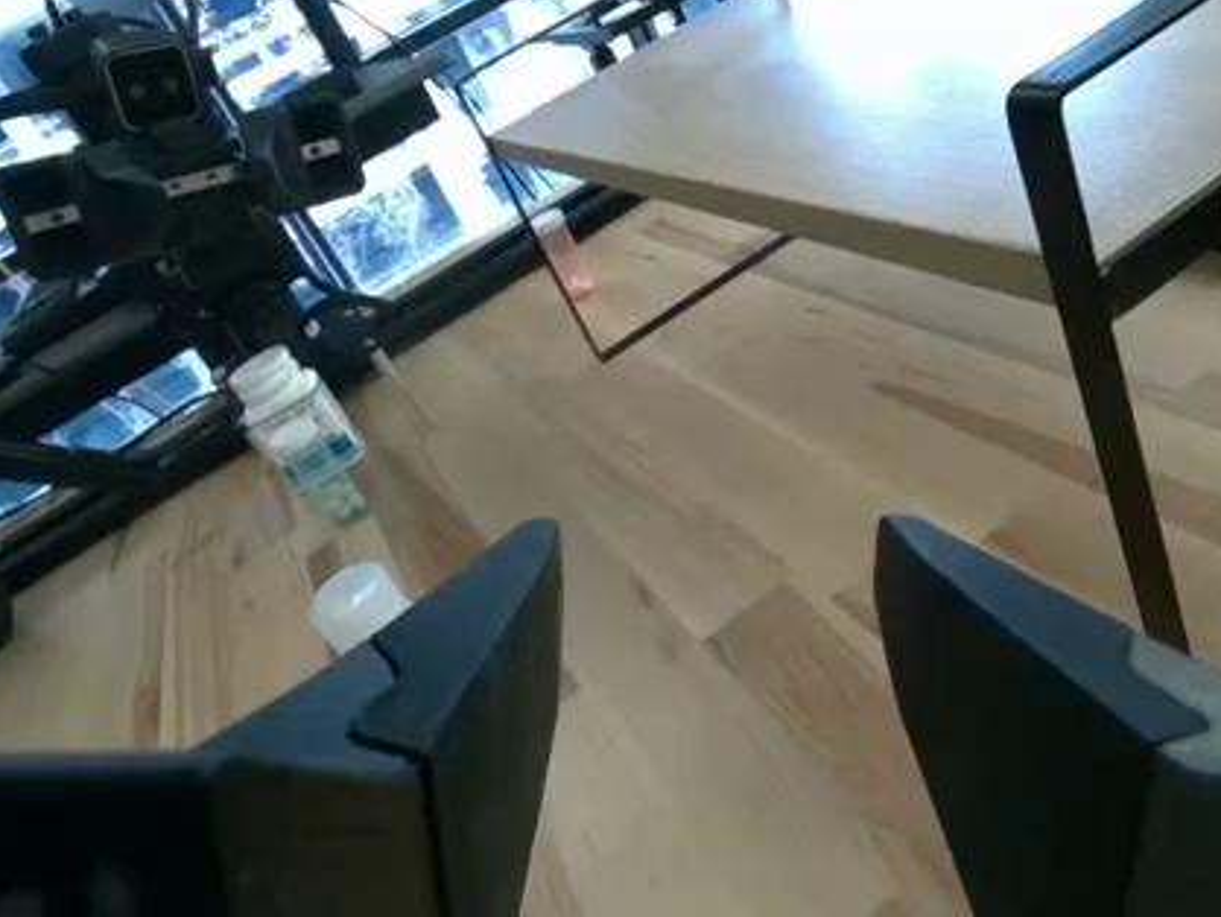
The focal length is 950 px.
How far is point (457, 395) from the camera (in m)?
0.628
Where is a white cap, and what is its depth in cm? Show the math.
Location: (363, 597)
Edge pixels: (318, 631), (390, 576)
Size in the image = sqrt((390 - 318)**2 + (631 - 576)**2) = 91 px
True size ~ 3.4 cm
Depth = focal length * true size / size in the image = 950 * 3.4 / 91 = 35.5 cm
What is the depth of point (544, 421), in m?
0.542
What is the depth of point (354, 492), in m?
0.556
